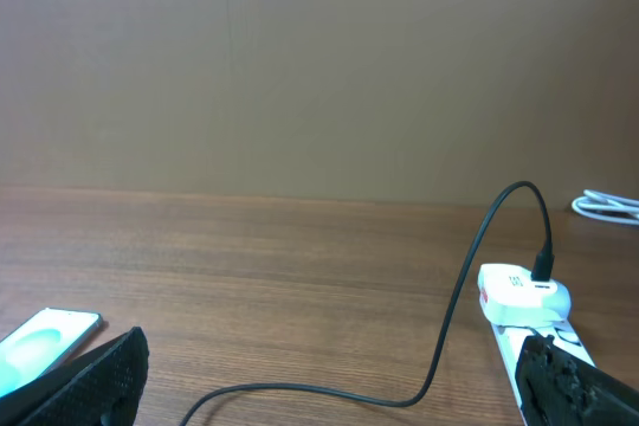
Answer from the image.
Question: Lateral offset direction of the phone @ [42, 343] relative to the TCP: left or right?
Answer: Left

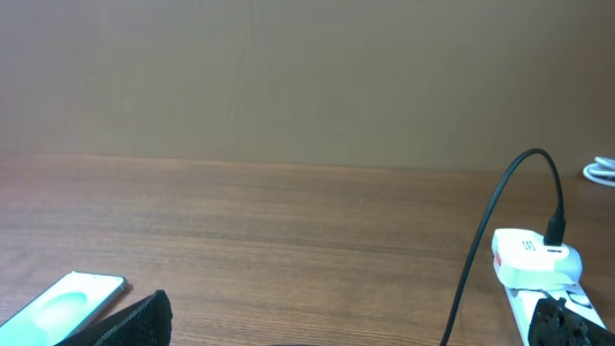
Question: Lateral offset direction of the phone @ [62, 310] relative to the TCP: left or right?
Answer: Left

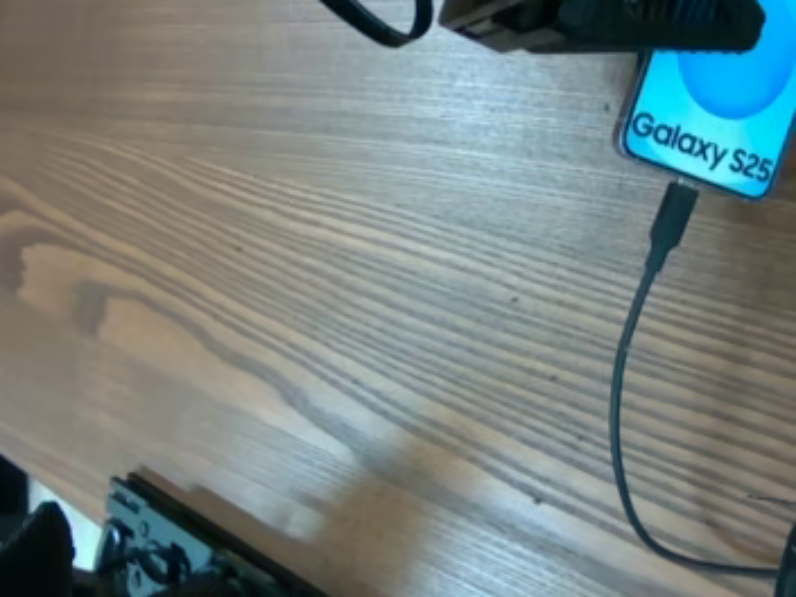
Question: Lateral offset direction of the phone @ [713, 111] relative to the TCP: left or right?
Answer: Right

